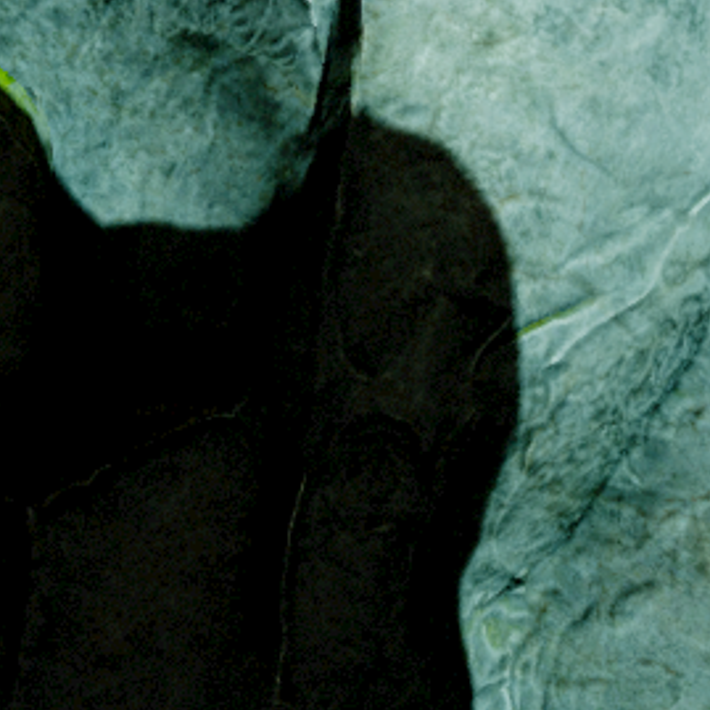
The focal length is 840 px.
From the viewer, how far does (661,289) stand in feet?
9.69

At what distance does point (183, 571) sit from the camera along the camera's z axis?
8.99 ft

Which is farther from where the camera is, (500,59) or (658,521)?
(658,521)

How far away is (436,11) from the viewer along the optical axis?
264 cm

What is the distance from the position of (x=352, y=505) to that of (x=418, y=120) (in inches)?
48.3

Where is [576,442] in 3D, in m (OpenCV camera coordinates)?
(0.75, 0.28, 3.05)

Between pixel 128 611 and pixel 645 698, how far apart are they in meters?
1.77

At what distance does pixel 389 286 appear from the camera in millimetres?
2615

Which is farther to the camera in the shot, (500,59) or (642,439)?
(642,439)

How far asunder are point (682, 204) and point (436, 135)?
0.93m

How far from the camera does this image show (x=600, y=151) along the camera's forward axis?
2792 mm

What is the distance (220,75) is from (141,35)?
1.00ft

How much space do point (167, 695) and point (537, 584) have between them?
1.37 m

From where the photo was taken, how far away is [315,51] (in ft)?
8.98

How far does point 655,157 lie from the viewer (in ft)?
9.45

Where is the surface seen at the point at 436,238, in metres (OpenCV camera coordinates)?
(0.24, -0.37, 2.61)

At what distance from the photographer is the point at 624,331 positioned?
292 centimetres

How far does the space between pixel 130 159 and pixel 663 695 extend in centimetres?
260

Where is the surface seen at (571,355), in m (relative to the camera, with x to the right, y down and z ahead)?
(0.69, -0.02, 2.83)

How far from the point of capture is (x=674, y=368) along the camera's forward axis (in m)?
3.15
